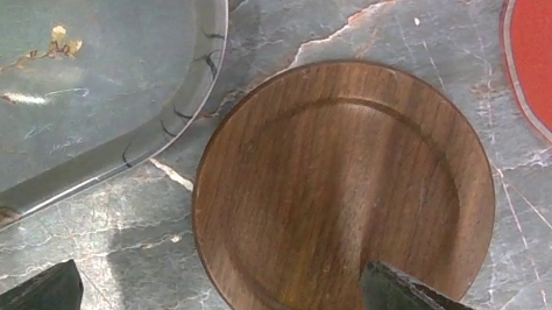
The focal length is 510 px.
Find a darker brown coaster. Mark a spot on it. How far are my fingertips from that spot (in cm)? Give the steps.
Where the fingertips would meet: pixel (219, 271), depth ≈ 15.0 cm
Darker brown coaster: pixel (345, 183), depth ≈ 15.3 cm
Ahead = object depth - fingertip depth = 15.3 - 15.0 = 0.3 cm
Right of the fingertips ≈ 3.8 cm
Down from the fingertips ≈ -2.6 cm
Distance = sqrt(ahead^2 + right^2 + down^2) = sqrt(0.3^2 + 3.8^2 + (-2.6)^2) = 4.6 cm
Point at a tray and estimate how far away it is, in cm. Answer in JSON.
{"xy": [54, 84], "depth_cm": 15.9}
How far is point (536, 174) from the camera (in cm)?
14.9
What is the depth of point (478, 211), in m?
0.146
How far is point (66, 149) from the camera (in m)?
0.162
